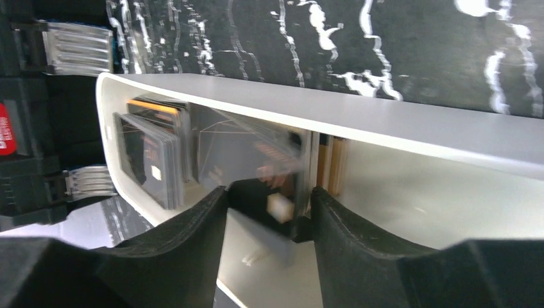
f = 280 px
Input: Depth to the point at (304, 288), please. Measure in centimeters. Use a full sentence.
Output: The distance from the camera to the point at (304, 288) is 14.3cm.
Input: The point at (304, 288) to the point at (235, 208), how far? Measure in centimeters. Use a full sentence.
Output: A string stretched from the point at (304, 288) to the point at (235, 208) would measure 5.6cm.
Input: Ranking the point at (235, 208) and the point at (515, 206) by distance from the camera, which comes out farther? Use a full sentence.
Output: Measured from the camera, the farther of the point at (235, 208) and the point at (515, 206) is the point at (235, 208).
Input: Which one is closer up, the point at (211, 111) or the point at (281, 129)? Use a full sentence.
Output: Comparing how far the point at (211, 111) and the point at (281, 129) are from the camera, the nearer is the point at (281, 129).
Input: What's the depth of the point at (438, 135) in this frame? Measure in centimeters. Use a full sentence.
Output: Measured from the camera, the point at (438, 135) is 8.4cm away.
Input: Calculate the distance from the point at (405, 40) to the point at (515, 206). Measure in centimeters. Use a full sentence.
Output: The Euclidean distance from the point at (405, 40) to the point at (515, 206) measures 8.8cm.
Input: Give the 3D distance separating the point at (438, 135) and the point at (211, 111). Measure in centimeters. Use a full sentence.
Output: The direct distance between the point at (438, 135) and the point at (211, 111) works out to 11.7cm.
